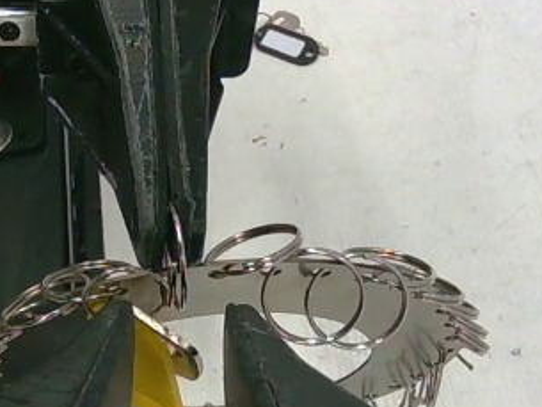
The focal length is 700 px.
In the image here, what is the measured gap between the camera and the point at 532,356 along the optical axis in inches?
15.13

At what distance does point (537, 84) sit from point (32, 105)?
0.34m

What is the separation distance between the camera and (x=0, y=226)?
439mm

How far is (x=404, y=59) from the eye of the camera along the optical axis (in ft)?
1.60

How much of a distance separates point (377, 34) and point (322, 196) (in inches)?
5.25

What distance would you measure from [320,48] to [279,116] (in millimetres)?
62

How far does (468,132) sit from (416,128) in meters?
0.03

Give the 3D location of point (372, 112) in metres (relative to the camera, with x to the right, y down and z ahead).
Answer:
(0.065, -0.058, 0.467)

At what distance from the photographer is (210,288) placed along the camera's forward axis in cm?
15.6

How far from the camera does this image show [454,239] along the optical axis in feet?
1.38

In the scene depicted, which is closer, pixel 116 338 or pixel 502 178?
pixel 116 338

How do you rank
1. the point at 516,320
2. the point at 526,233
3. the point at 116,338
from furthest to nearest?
the point at 526,233 → the point at 516,320 → the point at 116,338

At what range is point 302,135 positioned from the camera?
1.516 ft

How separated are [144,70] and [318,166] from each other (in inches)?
12.44

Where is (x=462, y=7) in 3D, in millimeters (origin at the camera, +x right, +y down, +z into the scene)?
(131, -135, 506)

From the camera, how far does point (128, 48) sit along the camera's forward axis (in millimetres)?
138

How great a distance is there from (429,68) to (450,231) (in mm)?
121

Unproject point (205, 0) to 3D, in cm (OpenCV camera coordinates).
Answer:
(-1.4, -4.1, 14.3)

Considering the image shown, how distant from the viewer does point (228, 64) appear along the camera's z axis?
0.673ft

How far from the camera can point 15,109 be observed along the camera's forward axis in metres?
0.48

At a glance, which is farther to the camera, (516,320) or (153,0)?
(516,320)

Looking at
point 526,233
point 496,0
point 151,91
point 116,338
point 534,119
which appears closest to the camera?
point 116,338

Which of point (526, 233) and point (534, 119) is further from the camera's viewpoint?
point (534, 119)
